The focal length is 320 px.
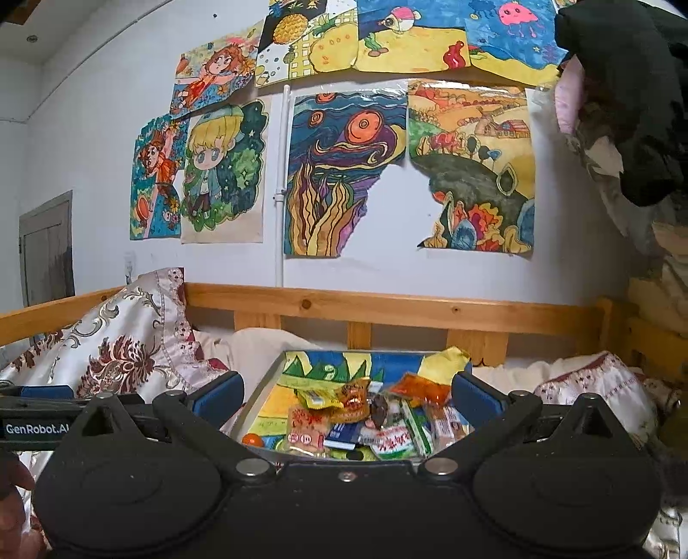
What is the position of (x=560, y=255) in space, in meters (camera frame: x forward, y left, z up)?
(0.548, -0.434, 0.085)

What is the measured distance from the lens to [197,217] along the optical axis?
74.8cm

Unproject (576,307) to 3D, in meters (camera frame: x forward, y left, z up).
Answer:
(0.499, -0.436, -0.020)

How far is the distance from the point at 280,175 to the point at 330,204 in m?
0.137

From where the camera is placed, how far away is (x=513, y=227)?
1.871 feet

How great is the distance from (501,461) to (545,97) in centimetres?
72.6

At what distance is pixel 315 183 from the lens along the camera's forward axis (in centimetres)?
65.8

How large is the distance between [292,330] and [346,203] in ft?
0.942

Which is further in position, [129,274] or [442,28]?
[129,274]

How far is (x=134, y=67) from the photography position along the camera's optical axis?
75.9cm

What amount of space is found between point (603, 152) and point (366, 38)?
551 millimetres

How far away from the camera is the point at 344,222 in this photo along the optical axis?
0.658m

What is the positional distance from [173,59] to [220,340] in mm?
910

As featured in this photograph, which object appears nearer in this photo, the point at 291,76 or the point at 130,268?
the point at 291,76

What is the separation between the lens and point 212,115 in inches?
27.40

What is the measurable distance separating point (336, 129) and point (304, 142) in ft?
0.251

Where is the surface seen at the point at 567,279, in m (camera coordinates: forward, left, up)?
(0.550, -0.454, 0.037)

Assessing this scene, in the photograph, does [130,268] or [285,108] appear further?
[130,268]

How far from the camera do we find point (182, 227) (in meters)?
0.766

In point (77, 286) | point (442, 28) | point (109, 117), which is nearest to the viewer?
point (442, 28)

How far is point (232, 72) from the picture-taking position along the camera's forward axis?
0.650 metres

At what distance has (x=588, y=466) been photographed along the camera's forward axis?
0.147 feet

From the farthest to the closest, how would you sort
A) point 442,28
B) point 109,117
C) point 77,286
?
1. point 77,286
2. point 109,117
3. point 442,28
